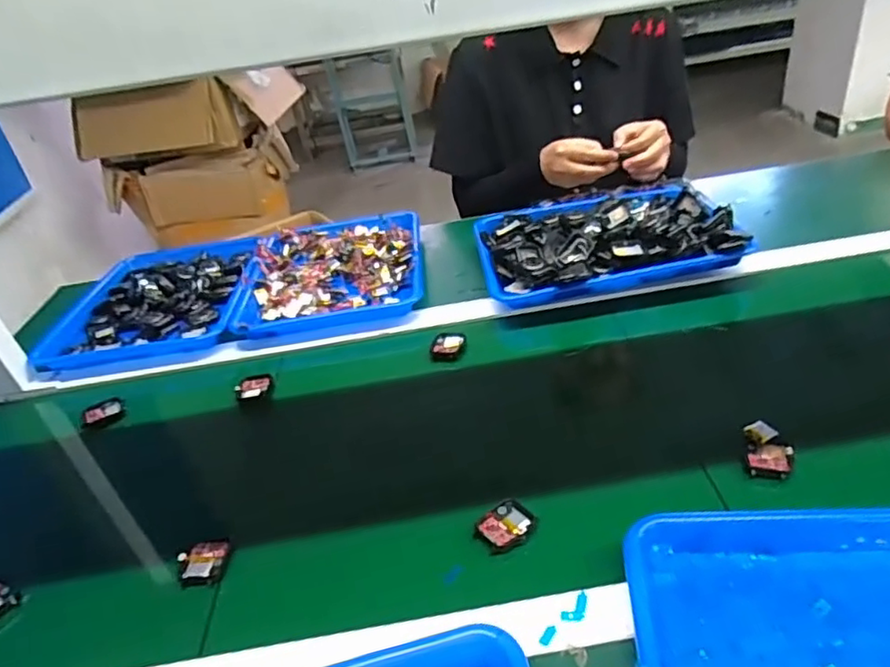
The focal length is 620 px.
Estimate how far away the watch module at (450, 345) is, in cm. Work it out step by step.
Endpoints: (430, 347), (465, 347)
Physical span ≈ 4.2 cm
Span in the image = 465 - 430 = 35 px
Distance = focal length × physical span / span in the image = 620 × 4.2 / 35 = 74.4 cm
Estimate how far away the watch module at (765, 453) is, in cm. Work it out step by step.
Endpoints: (764, 421), (765, 478)
Physical span ≈ 4.9 cm
Span in the image = √((765 - 764)² + (478 - 421)²) = 57 px
Distance = focal length × physical span / span in the image = 620 × 4.9 / 57 = 53.3 cm
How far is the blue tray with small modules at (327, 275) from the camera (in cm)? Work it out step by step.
Endpoints: (238, 301), (423, 270)
Physical span ≈ 27.9 cm
Span in the image = √((423 - 238)² + (301 - 270)²) = 188 px
Distance = focal length × physical span / span in the image = 620 × 27.9 / 188 = 92.0 cm
